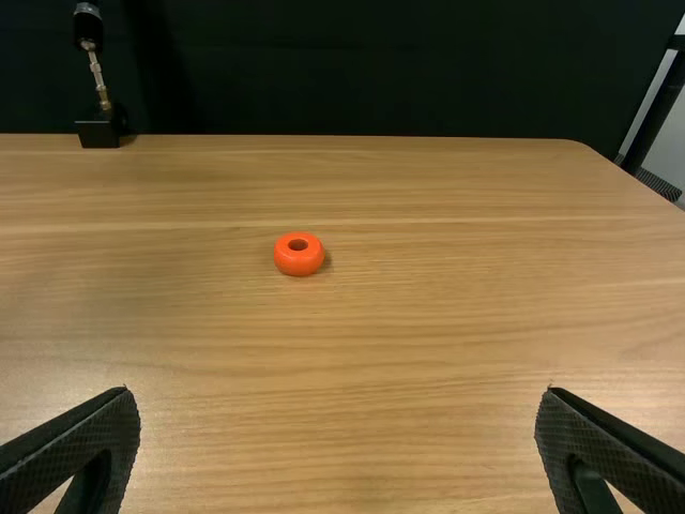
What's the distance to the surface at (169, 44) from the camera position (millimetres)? 629mm
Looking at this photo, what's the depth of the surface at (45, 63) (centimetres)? 62.6cm
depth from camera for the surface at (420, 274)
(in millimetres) 362mm
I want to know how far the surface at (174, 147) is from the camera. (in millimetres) 543mm
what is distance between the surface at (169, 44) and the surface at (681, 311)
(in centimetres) 71.7cm
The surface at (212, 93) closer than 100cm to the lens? Yep
